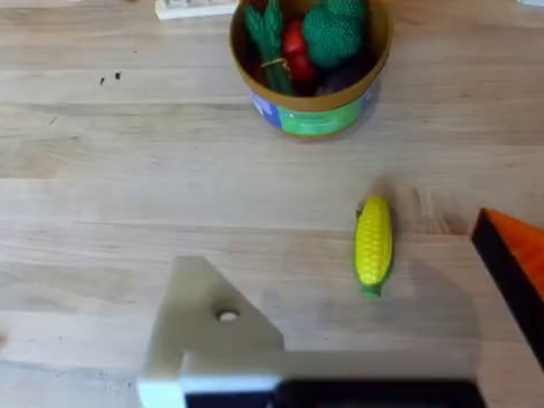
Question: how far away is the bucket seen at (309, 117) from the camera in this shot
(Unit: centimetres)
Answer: It's about 35.9 centimetres away.

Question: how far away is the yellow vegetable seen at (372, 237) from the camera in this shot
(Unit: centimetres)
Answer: It's about 36.0 centimetres away.

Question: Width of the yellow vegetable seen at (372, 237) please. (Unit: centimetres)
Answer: I'd estimate 3.2 centimetres.

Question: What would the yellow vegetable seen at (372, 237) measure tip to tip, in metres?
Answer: 0.090 metres, roughly.

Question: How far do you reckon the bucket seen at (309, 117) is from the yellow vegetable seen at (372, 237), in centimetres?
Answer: approx 11.8 centimetres

